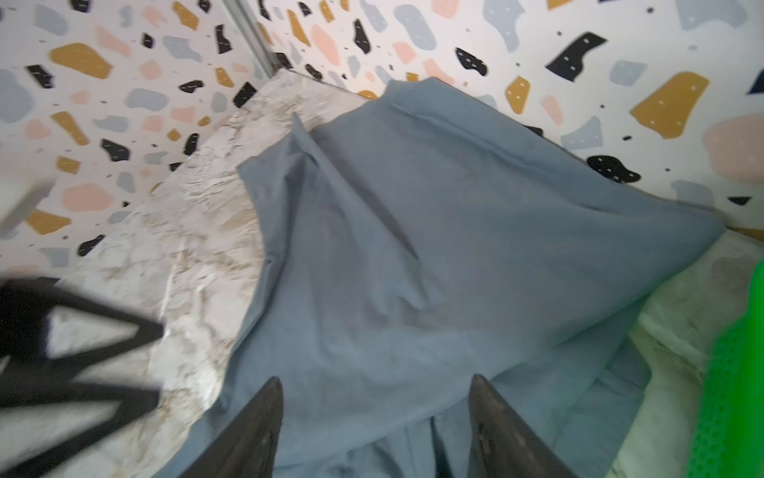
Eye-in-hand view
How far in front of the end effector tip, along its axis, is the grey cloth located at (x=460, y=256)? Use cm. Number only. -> 18.1
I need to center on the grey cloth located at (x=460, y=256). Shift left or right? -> right
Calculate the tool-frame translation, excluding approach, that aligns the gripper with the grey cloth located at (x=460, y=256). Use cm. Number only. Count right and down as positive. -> (9.1, 5.8)
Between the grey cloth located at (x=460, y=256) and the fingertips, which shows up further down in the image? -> the fingertips
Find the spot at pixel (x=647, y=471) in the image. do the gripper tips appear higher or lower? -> higher
